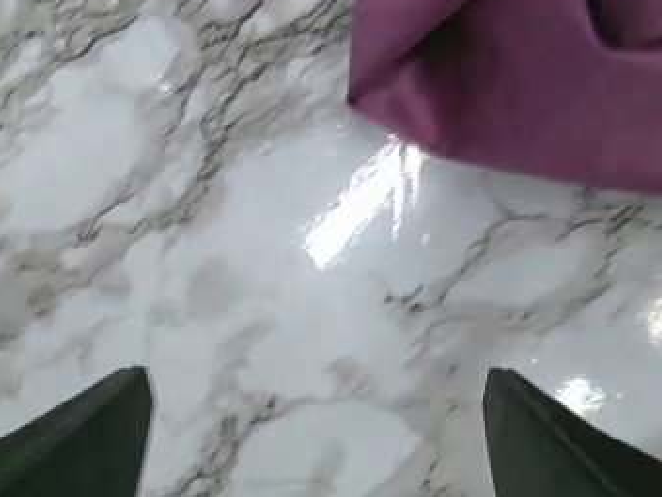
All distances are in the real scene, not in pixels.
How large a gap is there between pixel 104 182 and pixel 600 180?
0.19 meters

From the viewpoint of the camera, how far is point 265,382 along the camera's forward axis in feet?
0.99

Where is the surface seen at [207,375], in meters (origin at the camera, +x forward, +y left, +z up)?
(0.308, 0.050, -0.051)

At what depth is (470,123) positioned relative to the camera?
9.61 inches

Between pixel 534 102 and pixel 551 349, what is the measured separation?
0.09 meters

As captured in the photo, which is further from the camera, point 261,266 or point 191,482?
point 191,482

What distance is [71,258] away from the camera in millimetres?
315

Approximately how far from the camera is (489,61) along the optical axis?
232 mm

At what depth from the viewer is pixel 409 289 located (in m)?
0.28

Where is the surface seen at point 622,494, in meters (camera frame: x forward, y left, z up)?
(0.082, -0.032, -0.027)

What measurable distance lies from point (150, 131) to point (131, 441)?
0.18 metres

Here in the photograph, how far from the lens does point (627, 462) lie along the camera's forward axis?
9.3 cm

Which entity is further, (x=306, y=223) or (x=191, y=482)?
(x=191, y=482)

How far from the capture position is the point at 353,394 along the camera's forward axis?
0.960ft

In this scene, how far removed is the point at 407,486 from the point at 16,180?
20.1 cm

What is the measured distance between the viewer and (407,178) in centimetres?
27.3

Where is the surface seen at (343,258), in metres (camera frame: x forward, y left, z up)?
(0.284, -0.005, -0.004)

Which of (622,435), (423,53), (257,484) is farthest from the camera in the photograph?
(257,484)

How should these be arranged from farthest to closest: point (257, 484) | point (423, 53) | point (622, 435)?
point (257, 484) → point (622, 435) → point (423, 53)

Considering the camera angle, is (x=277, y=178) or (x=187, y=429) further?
(x=187, y=429)

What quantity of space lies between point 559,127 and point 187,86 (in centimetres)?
14.0

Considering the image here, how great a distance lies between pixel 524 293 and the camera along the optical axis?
26.9 centimetres

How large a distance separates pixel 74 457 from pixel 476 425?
0.20 meters
